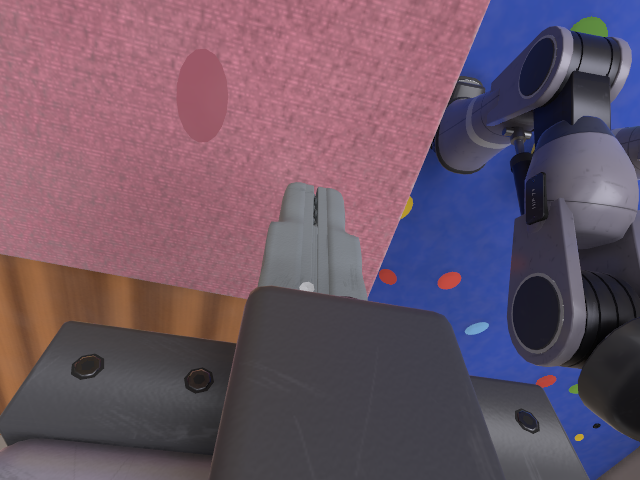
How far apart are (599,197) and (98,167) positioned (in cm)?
50.7

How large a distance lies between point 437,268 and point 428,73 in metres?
1.120

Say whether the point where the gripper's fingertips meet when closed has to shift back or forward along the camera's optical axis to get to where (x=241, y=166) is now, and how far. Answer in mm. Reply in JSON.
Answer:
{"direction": "forward", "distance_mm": 72}

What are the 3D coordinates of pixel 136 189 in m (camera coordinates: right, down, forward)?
(-0.113, -0.031, 0.239)

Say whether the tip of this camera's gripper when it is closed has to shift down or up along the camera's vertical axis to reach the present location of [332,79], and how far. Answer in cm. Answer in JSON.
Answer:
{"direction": "up", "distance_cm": 7.3}

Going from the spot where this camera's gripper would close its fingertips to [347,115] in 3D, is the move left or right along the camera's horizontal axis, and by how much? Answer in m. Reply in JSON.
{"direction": "right", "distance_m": 0.020}

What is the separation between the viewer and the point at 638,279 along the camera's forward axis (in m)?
0.448

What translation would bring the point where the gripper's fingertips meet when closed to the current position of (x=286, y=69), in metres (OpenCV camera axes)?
(-0.013, -0.078, 0.042)

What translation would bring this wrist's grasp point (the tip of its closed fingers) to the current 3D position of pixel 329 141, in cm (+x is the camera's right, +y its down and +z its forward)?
(1.0, -4.6, 6.3)

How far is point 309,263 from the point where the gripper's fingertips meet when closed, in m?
0.049

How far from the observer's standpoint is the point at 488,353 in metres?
1.480

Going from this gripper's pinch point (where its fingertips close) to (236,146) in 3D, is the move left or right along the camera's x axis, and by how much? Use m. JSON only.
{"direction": "left", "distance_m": 0.044}

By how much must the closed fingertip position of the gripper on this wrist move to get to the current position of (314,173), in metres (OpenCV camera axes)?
(0.001, -0.029, 0.074)

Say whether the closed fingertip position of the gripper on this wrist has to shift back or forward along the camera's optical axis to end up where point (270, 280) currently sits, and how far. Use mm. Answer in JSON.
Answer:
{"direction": "back", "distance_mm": 56}

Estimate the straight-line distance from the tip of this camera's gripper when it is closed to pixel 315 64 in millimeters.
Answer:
89

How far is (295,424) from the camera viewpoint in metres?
0.040

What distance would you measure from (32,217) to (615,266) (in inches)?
23.72

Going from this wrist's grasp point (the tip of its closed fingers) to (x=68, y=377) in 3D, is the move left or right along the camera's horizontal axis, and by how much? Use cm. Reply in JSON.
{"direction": "left", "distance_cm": 3.5}

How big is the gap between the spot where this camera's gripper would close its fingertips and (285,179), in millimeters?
82

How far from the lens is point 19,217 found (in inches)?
9.88
